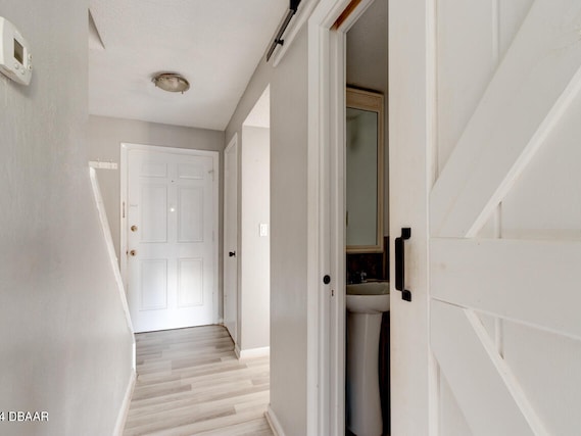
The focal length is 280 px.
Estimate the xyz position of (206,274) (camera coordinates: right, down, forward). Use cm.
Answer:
(-105, 71, 355)

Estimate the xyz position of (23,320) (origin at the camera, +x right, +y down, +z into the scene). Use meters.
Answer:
(-0.67, 0.26, 0.71)

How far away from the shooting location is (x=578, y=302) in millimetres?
382

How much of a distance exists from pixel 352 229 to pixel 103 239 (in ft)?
4.95

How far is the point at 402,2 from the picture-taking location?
69 centimetres

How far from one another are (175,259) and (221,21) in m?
2.61

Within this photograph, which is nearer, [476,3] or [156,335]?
[476,3]

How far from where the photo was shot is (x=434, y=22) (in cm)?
62

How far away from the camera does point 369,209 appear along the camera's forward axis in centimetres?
204

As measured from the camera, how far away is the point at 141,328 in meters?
3.26

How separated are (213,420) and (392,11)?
228cm

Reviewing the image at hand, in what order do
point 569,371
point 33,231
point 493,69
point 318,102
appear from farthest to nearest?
point 318,102 → point 33,231 → point 493,69 → point 569,371

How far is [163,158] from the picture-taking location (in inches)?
133

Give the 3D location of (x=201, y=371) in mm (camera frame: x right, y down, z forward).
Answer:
(-768, 1328, 2446)

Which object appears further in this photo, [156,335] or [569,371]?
[156,335]

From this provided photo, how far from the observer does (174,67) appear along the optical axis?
2165mm

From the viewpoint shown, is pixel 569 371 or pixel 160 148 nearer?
pixel 569 371

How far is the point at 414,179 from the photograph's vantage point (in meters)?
0.66

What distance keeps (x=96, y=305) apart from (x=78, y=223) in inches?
17.6

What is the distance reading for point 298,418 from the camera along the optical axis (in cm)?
142

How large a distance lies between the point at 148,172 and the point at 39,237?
274cm

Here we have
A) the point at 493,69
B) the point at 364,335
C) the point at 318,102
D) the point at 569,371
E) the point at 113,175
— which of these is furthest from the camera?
the point at 113,175

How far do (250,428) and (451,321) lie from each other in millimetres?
1729
